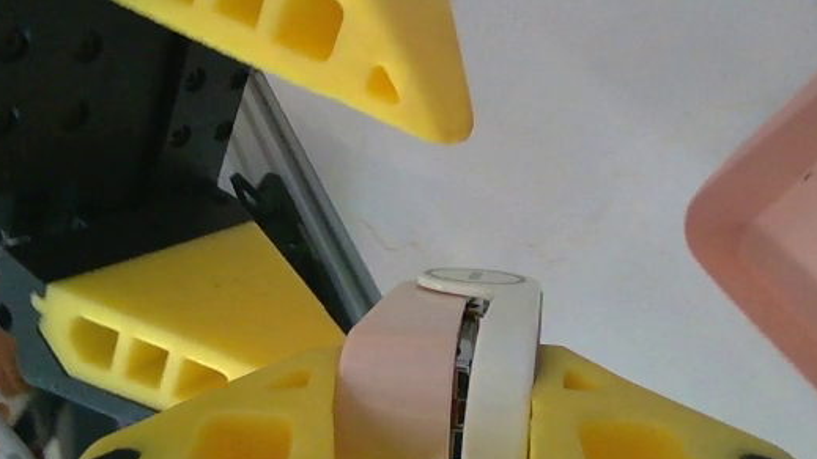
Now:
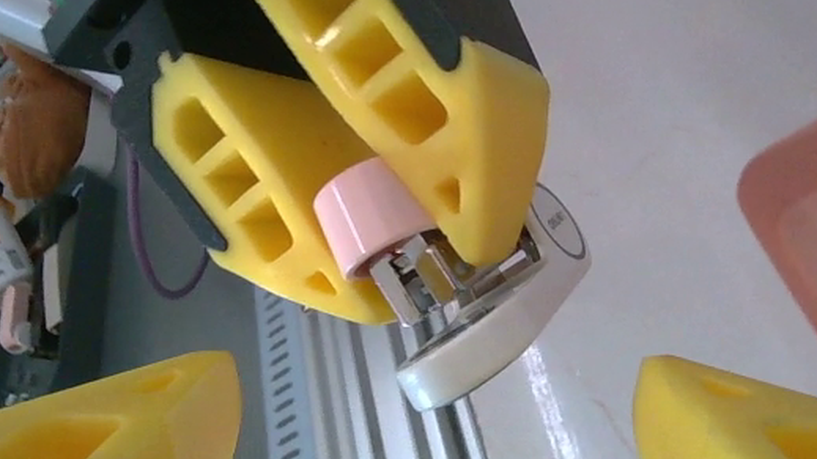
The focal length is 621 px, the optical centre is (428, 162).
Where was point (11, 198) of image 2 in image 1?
[2, 399]
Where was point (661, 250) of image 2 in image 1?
[638, 304]
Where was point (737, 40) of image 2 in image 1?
[650, 71]
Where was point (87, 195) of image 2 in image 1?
hidden
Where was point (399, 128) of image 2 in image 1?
moved
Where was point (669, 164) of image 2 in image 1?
[621, 212]
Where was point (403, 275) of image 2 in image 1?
moved
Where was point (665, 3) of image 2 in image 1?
[574, 51]
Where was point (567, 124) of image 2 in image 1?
[515, 194]
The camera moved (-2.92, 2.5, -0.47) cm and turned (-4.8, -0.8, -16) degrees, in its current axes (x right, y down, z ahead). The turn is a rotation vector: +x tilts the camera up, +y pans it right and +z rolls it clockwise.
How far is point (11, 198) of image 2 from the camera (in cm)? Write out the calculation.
In image 1: (2, 399)
Lens distortion: small
Corrected for the turn = (2, 399) rotated by (4.8, 0.8, 16) degrees = (-17, 220)
Shift in x = -17 − 11 = -28 px
Pixels from centre = -17 − 428 = -445 px
Depth = (focal length × move right − pixels from centre × move ahead) ÷ shift = (621 × (-2.92) − (-445) × (-0.47)) ÷ (-28) = (-1813.32 − 209.15) ÷ (-28) = -2022.47 ÷ (-28) = 72.2 cm
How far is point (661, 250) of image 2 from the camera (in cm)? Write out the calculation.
In image 1: (638, 304)
Lens distortion: small
Corrected for the turn = (638, 304) rotated by (4.8, 0.8, 16) degrees = (604, 304)
Shift in x = 604 − 661 = -57 px
Pixels from centre = 604 − 428 = 176 px
Depth = (focal length × move right − pixels from centre × move ahead) ÷ shift = (621 × (-2.92) − 176 × (-0.47)) ÷ (-57) = (-1813.32 − (-82.72)) ÷ (-57) = -1730.6 ÷ (-57) = 30.4 cm
